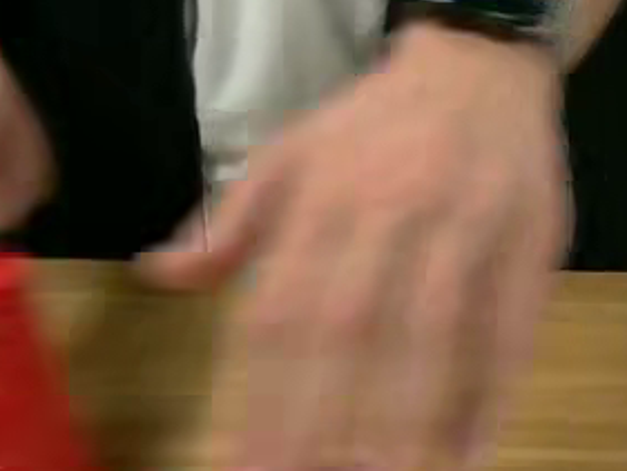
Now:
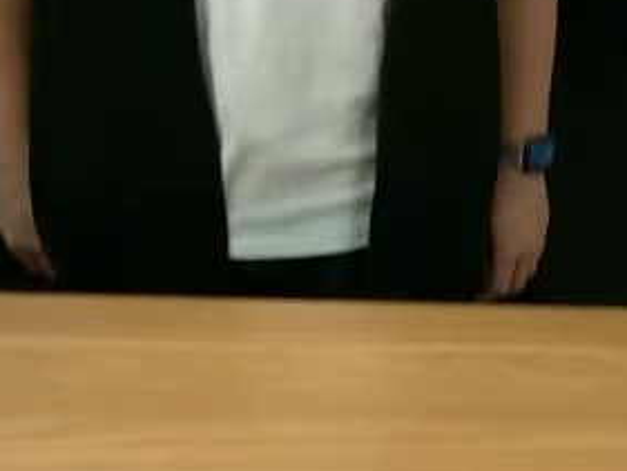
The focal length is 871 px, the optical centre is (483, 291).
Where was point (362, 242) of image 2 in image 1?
hidden
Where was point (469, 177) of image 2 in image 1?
hidden
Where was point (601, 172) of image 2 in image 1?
[608, 155]
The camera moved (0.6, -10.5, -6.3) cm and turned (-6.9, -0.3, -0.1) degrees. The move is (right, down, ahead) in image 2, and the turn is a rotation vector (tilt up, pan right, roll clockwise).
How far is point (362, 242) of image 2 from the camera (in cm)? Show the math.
Match in image 1: hidden, so can't triangulate
Depth ≈ 76.0 cm
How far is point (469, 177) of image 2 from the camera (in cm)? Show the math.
Match in image 1: hidden, so can't triangulate
Depth ≈ 73.9 cm
